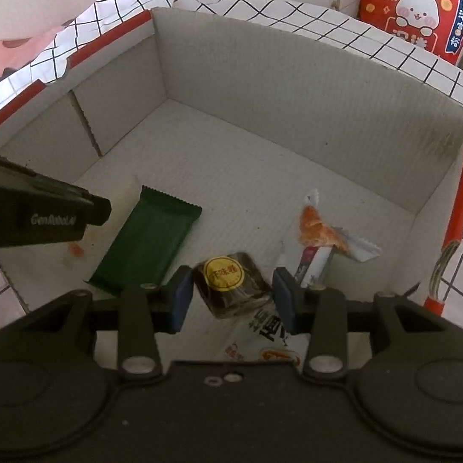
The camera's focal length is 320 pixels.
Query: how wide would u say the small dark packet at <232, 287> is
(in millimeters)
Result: roughly 27 mm
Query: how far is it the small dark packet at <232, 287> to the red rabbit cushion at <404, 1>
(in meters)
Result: roughly 0.897 m
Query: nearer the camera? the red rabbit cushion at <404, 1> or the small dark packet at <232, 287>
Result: the small dark packet
